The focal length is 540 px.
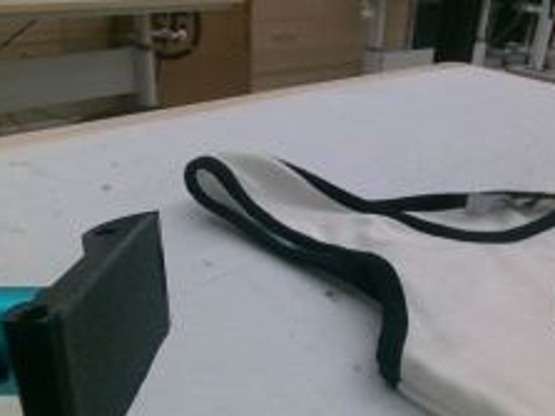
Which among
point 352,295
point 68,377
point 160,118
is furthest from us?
point 160,118

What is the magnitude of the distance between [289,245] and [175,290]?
5.8 cm

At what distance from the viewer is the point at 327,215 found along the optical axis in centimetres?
28.8

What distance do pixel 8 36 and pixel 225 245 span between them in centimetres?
160.6

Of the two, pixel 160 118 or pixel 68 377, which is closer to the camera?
pixel 68 377

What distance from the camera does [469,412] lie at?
16.5cm

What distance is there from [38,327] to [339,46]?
2.514 meters

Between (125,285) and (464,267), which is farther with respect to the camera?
(464,267)

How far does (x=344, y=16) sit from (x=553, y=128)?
2077 millimetres

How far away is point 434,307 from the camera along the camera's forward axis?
21.3 cm

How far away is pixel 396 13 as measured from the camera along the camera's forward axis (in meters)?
2.203

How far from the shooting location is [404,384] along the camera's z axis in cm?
17.6

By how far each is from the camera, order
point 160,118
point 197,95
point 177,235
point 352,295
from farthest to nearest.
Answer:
point 197,95, point 160,118, point 177,235, point 352,295

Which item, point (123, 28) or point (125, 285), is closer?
point (125, 285)

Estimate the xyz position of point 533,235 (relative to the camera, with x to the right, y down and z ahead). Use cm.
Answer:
(13.6, 1.4, 27.5)

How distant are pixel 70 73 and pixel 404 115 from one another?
49.33 inches

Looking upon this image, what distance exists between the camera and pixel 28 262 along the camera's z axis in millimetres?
241

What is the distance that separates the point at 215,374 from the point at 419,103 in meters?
0.418

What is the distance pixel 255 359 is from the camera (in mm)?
188

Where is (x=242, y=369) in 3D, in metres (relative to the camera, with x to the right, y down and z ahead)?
(-0.012, 0.056, 0.184)

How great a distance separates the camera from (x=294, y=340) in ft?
0.652

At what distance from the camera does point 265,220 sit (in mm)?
267

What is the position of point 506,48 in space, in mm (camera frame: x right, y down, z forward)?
(1460, -1012, 3383)
